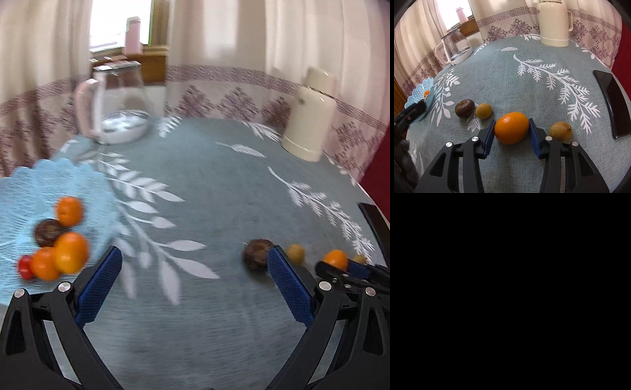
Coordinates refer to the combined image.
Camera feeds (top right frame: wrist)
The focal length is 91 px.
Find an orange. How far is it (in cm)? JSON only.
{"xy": [511, 128], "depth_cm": 9.6}
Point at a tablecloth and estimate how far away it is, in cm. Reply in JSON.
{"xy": [512, 74], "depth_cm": 20.6}
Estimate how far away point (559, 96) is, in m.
0.139
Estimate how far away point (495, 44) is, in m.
0.408
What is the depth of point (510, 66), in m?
0.229
